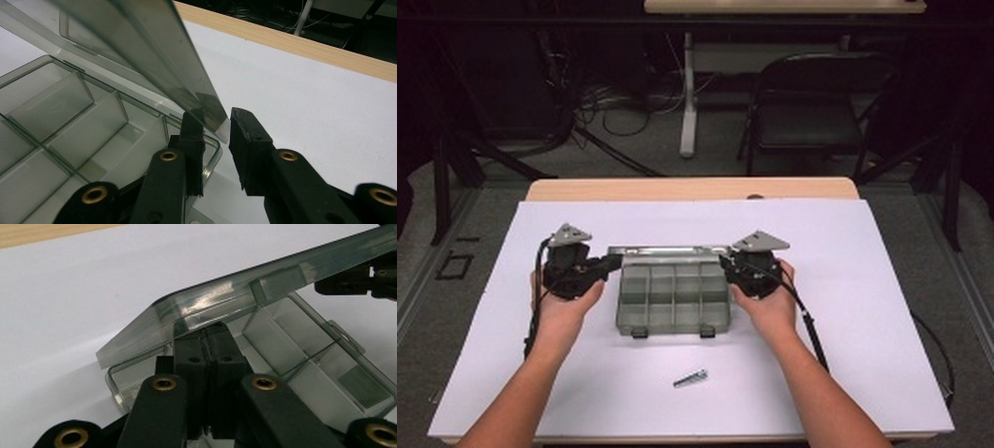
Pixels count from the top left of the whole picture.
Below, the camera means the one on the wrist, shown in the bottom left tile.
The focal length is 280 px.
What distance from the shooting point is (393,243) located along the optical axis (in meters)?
0.153

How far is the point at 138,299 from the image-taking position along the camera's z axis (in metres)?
0.287

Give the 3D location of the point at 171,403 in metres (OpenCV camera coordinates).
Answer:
(-0.006, 0.015, 0.063)

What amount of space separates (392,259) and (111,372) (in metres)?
0.234

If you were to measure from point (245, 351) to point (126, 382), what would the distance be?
0.124 m

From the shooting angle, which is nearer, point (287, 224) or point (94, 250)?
point (94, 250)

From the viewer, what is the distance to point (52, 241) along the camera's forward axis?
31.1cm

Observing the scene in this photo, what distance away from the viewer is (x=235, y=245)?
0.381 metres

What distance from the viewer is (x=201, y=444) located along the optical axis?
212 mm

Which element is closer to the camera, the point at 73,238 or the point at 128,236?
the point at 73,238

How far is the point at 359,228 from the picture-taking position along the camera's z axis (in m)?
0.490

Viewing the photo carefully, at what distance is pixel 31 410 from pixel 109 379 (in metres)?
0.071

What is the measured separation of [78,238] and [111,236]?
0.038 m

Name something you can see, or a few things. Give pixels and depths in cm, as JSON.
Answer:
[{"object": "raised lid", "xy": [268, 284], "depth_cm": 9.8}]

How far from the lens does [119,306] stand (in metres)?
0.277

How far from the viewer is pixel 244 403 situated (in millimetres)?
68

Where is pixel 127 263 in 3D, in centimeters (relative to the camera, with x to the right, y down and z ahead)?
(-8.0, -8.2, 31.6)

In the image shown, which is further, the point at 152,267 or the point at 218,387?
the point at 152,267
